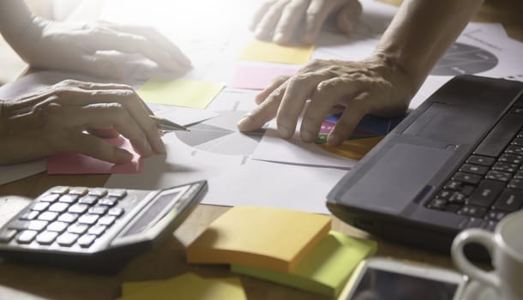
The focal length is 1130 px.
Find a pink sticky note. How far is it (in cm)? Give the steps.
Pixel: (92, 163)
Endpoints: (47, 165), (141, 158)
Span in the image = sqrt((141 - 47)**2 + (165 - 158)**2) = 94 px
True span ~ 7.8 cm
Depth = focal length * true span / span in the image = 1130 * 7.8 / 94 = 93.8 cm
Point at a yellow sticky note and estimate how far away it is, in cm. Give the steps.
Pixel: (259, 237)
Endpoints: (189, 246), (329, 229)
Span in the image = sqrt((329 - 189)**2 + (246 - 229)**2) = 141 px
True span ~ 9.9 cm
Depth = focal length * true span / span in the image = 1130 * 9.9 / 141 = 79.3 cm
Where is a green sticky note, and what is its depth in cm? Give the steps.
Pixel: (320, 265)
Endpoints: (234, 272), (375, 251)
Span in the image = sqrt((375 - 234)**2 + (272 - 251)**2) = 143 px
True span ~ 9.7 cm
Depth = focal length * true span / span in the image = 1130 * 9.7 / 143 = 76.7 cm
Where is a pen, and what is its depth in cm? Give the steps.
Pixel: (167, 124)
Endpoints: (151, 117), (189, 130)
Span in the image = sqrt((189 - 151)**2 + (130 - 117)**2) = 40 px
True span ~ 3.5 cm
Depth = focal length * true span / span in the image = 1130 * 3.5 / 40 = 98.9 cm
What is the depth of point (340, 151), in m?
0.960
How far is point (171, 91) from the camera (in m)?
1.101
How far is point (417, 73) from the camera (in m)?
1.066
